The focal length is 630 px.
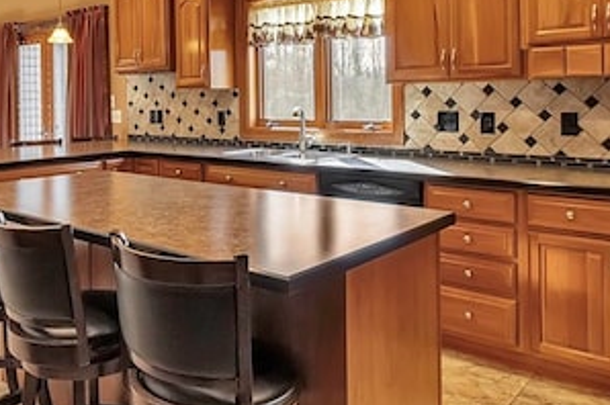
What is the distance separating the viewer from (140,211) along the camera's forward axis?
2.32m

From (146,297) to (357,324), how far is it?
640 mm

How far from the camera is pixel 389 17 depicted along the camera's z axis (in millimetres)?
3905

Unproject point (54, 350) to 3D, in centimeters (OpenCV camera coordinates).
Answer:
(-75, 44, 185)

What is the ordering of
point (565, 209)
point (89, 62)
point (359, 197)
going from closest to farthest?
point (565, 209)
point (359, 197)
point (89, 62)

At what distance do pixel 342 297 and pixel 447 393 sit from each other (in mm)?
1632

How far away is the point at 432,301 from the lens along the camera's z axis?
232cm

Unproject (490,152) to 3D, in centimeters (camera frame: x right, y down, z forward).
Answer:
(110, -33, 406)

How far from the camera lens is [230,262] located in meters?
1.43

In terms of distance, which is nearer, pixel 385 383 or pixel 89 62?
pixel 385 383

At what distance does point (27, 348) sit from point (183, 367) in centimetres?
65

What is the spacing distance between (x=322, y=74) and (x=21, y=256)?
336 centimetres

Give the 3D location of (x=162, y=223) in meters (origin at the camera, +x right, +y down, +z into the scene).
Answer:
(-0.49, 0.07, 2.12)

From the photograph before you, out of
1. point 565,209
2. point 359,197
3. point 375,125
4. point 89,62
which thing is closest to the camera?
point 565,209

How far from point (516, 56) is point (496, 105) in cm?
46

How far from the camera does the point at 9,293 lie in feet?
6.04

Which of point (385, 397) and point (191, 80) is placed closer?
point (385, 397)

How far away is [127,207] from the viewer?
94.2 inches

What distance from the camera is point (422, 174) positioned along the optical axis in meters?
3.55

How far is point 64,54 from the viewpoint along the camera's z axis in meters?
6.68

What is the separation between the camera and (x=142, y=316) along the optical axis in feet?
5.06

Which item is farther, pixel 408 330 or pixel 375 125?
pixel 375 125

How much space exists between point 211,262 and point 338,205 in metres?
1.14
